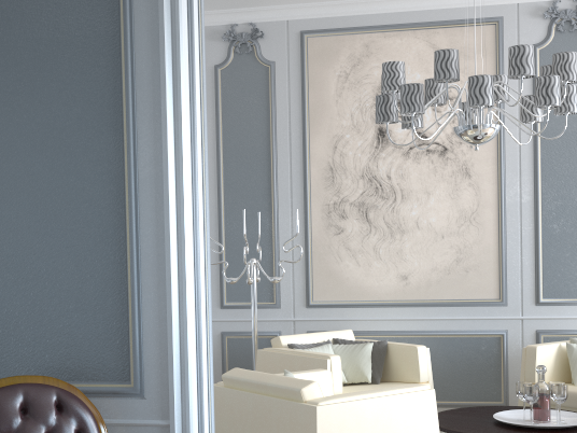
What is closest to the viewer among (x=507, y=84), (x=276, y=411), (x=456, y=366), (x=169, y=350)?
(x=169, y=350)

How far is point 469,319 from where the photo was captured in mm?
6275

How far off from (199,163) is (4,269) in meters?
0.69

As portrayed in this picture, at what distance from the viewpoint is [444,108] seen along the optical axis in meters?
6.33

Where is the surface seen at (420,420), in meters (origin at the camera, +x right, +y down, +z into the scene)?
(0.56, 0.87, 4.09)

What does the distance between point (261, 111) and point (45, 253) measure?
3753 millimetres

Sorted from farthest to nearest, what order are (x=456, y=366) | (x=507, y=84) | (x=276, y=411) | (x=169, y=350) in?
(x=456, y=366), (x=507, y=84), (x=276, y=411), (x=169, y=350)

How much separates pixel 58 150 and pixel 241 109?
369 cm

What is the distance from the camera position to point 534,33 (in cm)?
627

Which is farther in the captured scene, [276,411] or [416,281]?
[416,281]

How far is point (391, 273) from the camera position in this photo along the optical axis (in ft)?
20.8

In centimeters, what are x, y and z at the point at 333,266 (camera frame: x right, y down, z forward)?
(30, 34, 640)

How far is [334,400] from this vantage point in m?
3.84

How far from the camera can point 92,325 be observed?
112 inches

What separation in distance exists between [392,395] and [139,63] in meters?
1.89

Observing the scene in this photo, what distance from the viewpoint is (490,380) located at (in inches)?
246

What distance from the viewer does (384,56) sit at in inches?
251

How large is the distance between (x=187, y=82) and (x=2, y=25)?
1.96 feet

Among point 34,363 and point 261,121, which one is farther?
point 261,121

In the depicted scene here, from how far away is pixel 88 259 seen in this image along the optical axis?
285 cm

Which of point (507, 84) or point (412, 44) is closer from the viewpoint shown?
point (507, 84)

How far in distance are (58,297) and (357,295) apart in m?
3.71

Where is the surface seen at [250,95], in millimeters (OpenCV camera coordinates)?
(-261, -813, 6495)
